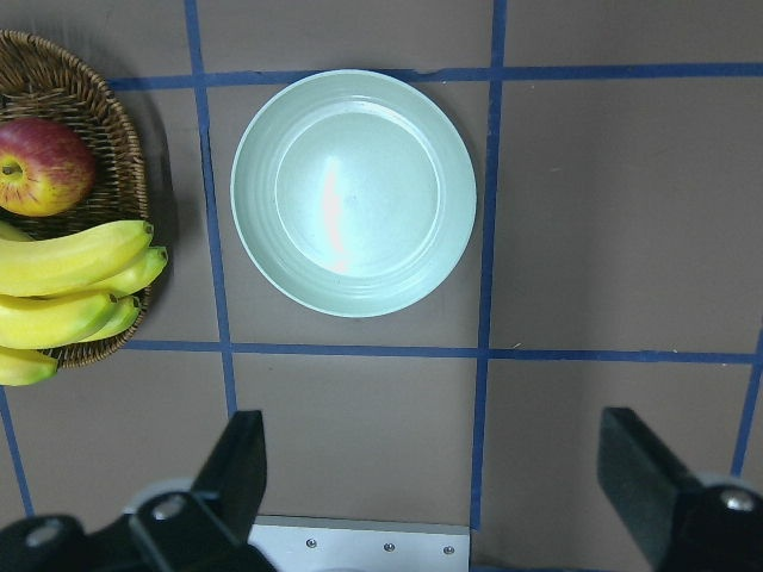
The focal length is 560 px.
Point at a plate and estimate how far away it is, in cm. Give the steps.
Pixel: (353, 196)
Edge pixels: (353, 69), (353, 316)
Span in the image = 316 - 69 = 247 px
Real span ≈ 19.9 cm
Distance = focal length * real span / span in the image = 560 * 19.9 / 247 = 45.1 cm
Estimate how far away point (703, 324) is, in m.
0.48
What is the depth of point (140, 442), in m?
0.57
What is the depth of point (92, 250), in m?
0.42
